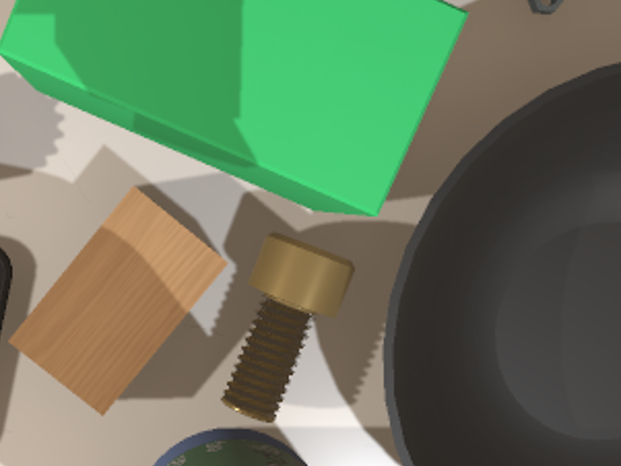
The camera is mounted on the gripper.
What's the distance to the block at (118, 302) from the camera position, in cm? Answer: The camera sees the block at (118, 302) at a depth of 28cm.
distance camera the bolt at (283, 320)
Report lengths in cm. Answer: The bolt at (283, 320) sits 29cm from the camera.
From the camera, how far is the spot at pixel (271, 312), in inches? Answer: From the viewpoint of this photo, the spot at pixel (271, 312) is 11in away.
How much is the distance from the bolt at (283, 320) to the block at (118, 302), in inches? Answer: Measured point to point, the bolt at (283, 320) and the block at (118, 302) are 2in apart.
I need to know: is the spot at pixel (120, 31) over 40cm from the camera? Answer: no
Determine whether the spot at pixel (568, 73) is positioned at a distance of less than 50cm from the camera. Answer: yes
